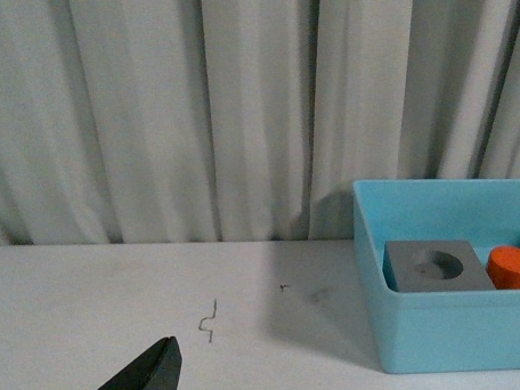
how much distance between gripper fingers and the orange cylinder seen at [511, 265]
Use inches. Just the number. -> 15.8
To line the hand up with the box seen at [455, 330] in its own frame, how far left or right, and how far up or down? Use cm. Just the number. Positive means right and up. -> 11.5, -19.3
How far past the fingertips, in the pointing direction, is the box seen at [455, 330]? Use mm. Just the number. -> 230
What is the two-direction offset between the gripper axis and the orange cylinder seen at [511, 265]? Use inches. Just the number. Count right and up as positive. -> 7.5, -6.9
